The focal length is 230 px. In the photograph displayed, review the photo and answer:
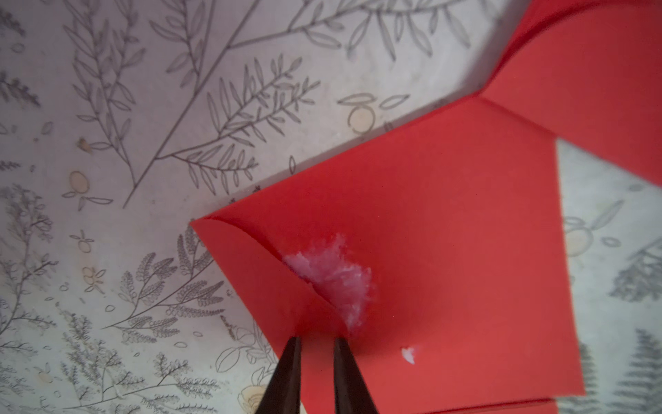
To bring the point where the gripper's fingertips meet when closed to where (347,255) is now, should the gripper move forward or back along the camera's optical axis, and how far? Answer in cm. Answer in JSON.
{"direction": "back", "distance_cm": 2.1}

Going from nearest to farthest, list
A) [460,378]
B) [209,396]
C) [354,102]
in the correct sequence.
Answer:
[354,102] < [460,378] < [209,396]

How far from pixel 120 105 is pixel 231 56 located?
0.040 meters

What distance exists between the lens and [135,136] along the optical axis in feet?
0.243

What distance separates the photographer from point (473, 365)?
82 millimetres

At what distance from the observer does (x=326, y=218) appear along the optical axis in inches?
2.85

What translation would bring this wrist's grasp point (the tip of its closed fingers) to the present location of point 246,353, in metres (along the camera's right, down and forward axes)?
(-0.033, 0.005, 0.004)

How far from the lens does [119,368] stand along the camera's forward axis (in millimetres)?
120

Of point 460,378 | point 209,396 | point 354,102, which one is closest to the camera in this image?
point 354,102

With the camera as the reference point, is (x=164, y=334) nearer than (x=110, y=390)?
Yes

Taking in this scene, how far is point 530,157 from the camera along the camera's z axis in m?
0.060

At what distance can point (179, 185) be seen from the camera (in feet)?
0.255

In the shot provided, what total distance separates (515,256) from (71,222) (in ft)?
0.517

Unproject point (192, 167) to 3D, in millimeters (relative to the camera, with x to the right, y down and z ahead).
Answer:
(-42, -14, 75)

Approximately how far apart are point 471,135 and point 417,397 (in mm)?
91

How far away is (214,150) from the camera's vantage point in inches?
2.83

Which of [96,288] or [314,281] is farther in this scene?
[96,288]

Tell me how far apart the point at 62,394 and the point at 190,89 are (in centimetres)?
19.3

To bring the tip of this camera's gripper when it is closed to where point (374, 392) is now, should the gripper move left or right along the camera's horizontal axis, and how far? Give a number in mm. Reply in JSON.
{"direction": "right", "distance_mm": 20}

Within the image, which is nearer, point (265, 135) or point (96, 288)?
point (265, 135)

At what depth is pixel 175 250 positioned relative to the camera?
0.287ft

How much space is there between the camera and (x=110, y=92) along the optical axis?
70 millimetres

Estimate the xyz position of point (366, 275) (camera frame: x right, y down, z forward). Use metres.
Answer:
(0.014, 0.018, 0.075)

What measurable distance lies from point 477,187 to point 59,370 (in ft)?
0.721

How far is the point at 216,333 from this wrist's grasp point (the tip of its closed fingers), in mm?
46

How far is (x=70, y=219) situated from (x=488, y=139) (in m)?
0.146

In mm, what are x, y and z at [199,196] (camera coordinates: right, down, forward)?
(-42, -6, 78)
